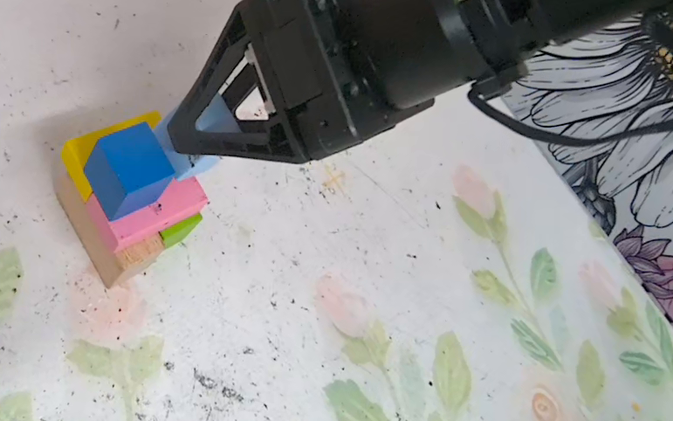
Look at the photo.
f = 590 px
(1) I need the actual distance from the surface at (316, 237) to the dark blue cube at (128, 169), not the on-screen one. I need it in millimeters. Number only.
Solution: 176
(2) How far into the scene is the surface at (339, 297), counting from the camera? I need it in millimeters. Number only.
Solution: 404
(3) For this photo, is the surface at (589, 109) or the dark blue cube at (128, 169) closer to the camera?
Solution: dark blue cube at (128, 169)
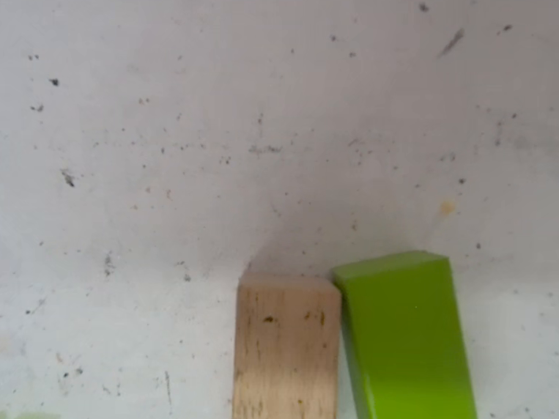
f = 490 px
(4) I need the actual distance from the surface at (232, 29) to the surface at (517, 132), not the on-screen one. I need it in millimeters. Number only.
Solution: 99
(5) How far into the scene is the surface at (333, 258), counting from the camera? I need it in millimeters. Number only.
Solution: 166
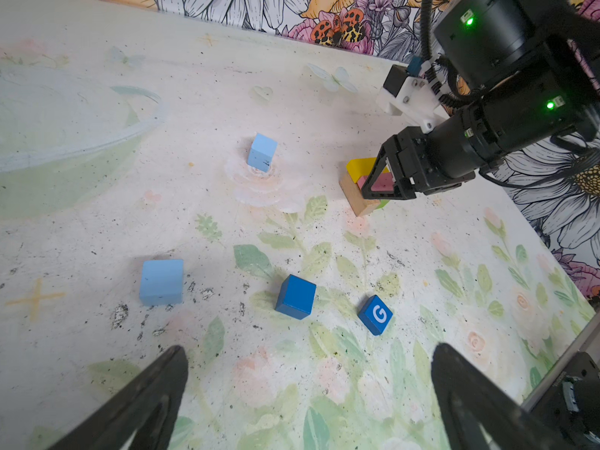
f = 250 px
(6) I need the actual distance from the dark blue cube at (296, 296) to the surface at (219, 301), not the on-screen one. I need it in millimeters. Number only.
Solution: 76
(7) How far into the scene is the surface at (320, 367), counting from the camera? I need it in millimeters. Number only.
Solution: 260
